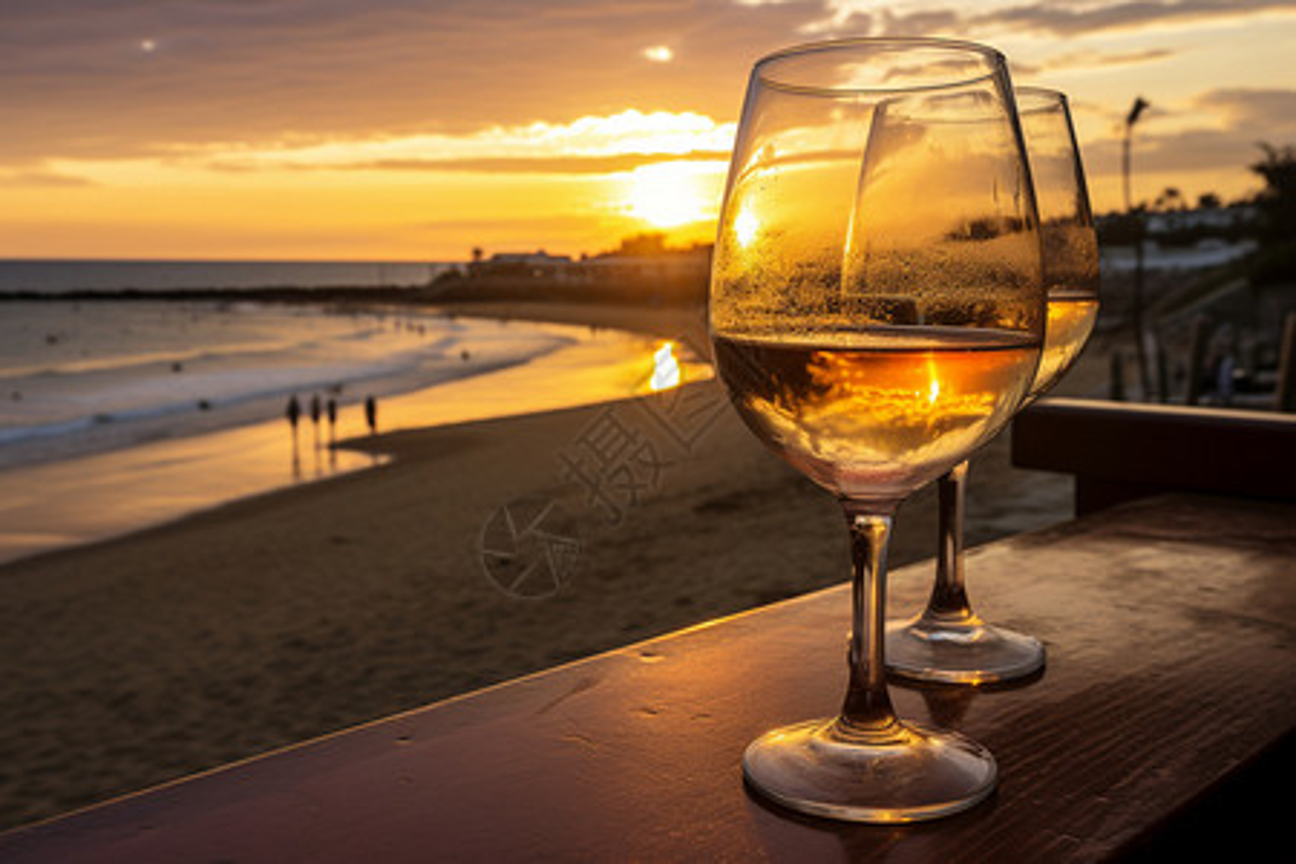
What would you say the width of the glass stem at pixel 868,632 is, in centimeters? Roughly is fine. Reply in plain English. Best guess: 1 centimeter.
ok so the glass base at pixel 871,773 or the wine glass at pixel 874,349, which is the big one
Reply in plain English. I'd go with the wine glass.
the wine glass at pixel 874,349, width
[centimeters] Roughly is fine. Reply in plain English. I'd put it at 8 centimeters.
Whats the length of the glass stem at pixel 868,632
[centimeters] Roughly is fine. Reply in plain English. Around 6 centimeters, longest side.
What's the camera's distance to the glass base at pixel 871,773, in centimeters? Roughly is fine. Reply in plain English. That's 47 centimeters.
